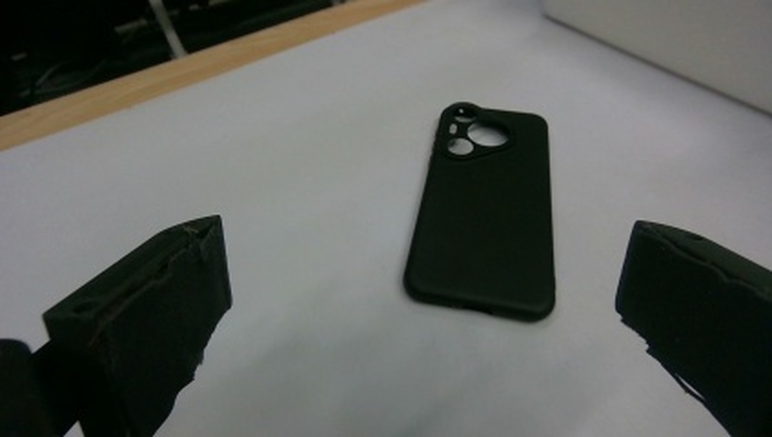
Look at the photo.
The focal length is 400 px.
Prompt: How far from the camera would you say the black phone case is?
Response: Approximately 21.0 cm.

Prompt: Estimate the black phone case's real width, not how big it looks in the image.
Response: Approximately 7.4 cm.

